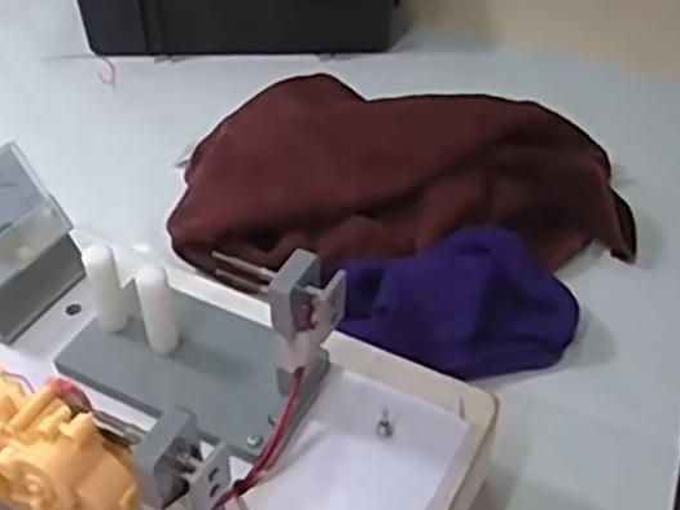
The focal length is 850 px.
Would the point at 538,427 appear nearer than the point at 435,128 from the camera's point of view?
Yes

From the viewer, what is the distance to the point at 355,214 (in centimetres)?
56.7

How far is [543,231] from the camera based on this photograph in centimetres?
59.2

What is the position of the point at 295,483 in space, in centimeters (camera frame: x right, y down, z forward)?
(-2.0, 10.3, 37.9)

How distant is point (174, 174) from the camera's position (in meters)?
0.650

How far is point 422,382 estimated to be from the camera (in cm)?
42.3

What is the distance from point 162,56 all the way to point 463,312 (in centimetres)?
42.2

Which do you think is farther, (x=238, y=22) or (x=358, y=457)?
(x=238, y=22)

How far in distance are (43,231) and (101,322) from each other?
6.0 centimetres

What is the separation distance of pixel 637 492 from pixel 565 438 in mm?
48

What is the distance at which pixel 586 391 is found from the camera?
51.0 cm

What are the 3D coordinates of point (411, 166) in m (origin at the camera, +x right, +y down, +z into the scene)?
(0.049, -0.061, 0.582)

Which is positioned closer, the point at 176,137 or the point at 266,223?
the point at 266,223

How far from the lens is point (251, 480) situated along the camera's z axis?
0.378m

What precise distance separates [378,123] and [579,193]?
147 mm

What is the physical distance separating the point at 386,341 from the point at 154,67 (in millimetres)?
416

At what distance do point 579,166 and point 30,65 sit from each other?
49.1 cm

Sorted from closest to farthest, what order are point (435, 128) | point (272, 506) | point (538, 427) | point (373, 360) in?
point (272, 506) → point (373, 360) → point (538, 427) → point (435, 128)

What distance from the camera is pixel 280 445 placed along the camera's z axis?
1.272 ft

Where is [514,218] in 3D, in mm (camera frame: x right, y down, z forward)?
(122, -26, 597)

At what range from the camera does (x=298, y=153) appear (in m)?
0.577

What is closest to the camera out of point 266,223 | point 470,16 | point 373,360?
point 373,360

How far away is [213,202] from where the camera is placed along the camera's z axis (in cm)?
54.6
